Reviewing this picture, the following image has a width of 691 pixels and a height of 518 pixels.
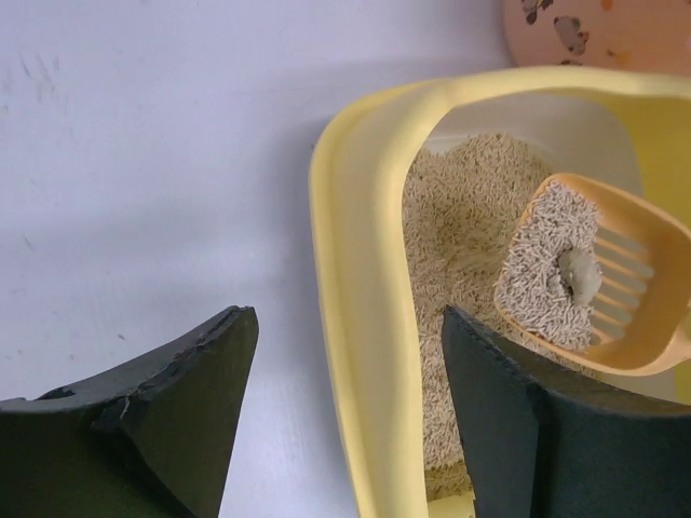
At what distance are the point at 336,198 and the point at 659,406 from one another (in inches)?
8.16

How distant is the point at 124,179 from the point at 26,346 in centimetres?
13.6

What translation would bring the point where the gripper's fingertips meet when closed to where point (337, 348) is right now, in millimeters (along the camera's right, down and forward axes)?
(-5, 35, 115)

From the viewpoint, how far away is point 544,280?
9.87 inches

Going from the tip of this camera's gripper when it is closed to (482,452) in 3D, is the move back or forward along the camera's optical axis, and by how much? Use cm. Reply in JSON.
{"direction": "back", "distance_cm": 4.5}

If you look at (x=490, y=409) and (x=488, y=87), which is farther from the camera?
(x=488, y=87)

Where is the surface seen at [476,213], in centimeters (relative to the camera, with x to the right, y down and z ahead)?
(11.4, -4.4, 36.9)

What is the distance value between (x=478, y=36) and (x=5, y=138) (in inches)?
15.55

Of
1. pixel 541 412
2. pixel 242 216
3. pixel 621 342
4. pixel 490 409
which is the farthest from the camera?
pixel 242 216

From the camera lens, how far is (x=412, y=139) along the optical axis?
204mm

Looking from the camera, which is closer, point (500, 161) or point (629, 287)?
point (629, 287)

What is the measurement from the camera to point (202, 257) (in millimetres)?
323

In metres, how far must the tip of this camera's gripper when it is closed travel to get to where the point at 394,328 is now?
0.072

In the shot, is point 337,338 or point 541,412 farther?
point 337,338

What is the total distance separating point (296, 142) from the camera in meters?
0.345

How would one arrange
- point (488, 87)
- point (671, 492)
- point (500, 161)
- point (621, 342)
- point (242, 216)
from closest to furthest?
point (671, 492) → point (488, 87) → point (621, 342) → point (242, 216) → point (500, 161)

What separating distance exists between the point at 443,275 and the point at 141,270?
23.8cm

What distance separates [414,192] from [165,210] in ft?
0.649

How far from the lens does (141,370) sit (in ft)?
0.284

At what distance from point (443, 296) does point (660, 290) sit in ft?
0.495

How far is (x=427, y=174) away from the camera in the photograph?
36.3 cm

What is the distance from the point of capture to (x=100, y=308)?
0.305 metres

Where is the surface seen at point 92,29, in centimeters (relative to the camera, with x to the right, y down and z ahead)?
(-18.8, -17.3, 31.0)

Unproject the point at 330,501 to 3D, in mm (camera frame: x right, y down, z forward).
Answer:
(-12, 193, 341)

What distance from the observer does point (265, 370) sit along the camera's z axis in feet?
1.089

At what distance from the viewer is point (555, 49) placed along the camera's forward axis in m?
0.341

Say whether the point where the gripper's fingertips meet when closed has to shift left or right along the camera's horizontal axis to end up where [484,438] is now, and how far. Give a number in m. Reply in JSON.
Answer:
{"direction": "right", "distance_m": 0.034}
